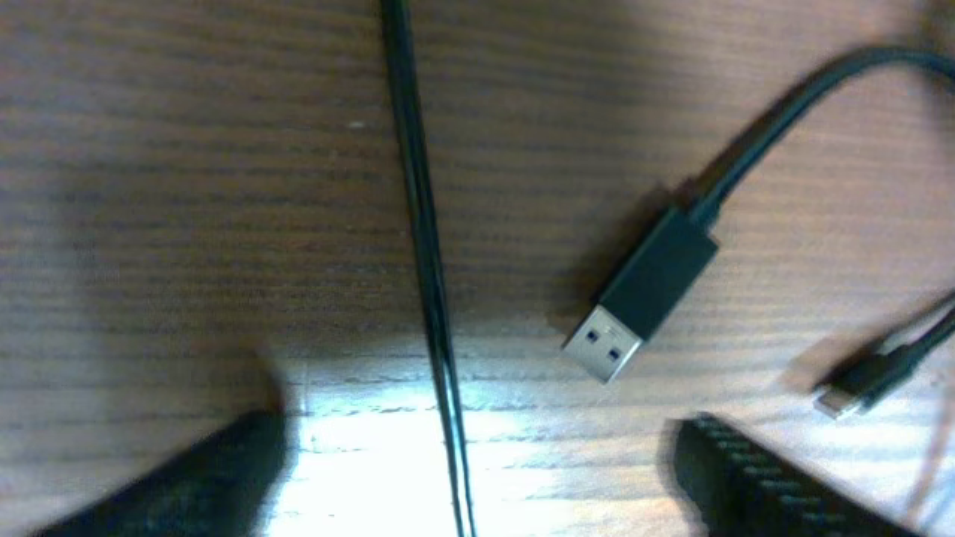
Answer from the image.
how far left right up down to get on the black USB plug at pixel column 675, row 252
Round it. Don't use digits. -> right four centimetres and up three centimetres
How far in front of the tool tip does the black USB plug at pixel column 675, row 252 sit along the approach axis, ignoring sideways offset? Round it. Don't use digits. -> two centimetres
